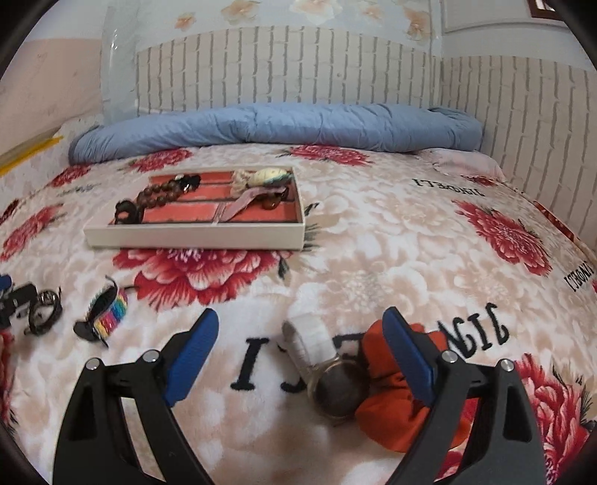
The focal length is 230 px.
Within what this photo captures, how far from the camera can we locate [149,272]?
0.730 feet

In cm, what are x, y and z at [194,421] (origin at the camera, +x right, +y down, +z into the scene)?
(-7.0, 11.8, 10.8)

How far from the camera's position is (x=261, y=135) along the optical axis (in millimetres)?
755

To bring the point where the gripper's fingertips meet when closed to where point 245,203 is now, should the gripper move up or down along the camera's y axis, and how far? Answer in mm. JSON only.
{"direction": "up", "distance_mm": 96}

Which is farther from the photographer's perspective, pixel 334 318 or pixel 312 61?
pixel 312 61

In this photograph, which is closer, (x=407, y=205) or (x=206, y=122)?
(x=407, y=205)

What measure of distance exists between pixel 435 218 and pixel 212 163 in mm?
550

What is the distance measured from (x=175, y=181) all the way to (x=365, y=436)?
485 mm

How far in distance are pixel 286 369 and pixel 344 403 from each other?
55 mm

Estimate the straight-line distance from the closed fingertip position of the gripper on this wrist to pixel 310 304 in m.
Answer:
0.08

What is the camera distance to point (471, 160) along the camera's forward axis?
0.68m

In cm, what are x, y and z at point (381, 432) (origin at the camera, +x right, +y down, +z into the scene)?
(4.4, 10.1, 8.7)

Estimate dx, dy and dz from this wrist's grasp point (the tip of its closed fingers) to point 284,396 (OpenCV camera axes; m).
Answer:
(-0.012, 0.068, 0.005)

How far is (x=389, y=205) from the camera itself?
0.39 metres

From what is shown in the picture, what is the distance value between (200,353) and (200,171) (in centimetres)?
43.1

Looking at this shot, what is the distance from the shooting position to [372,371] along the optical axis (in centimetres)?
12.0

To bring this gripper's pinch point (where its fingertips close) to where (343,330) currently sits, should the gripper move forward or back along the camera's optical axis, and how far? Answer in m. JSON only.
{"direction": "forward", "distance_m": 0.056}

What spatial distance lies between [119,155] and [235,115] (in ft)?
1.79

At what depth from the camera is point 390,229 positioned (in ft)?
1.05

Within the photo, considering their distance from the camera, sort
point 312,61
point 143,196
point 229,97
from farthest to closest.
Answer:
point 229,97
point 312,61
point 143,196

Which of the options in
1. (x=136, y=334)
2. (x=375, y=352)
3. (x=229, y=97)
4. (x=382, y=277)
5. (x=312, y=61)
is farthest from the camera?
(x=229, y=97)

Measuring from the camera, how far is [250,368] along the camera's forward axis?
151 millimetres

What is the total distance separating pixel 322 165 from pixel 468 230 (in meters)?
0.36

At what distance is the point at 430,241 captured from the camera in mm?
299

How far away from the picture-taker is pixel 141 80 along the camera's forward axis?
842 millimetres

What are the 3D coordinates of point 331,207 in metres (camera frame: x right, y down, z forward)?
(0.052, -0.059, 0.363)
